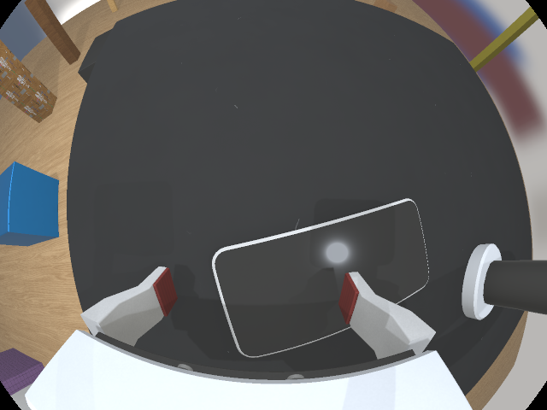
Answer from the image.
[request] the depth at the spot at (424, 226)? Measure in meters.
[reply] 0.14
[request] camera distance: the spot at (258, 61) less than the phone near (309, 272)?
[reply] no
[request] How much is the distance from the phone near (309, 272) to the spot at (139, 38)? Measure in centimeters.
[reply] 30
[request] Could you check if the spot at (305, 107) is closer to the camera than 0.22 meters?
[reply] yes
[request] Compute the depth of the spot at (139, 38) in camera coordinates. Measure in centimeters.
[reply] 14
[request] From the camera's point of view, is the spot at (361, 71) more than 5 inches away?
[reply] yes
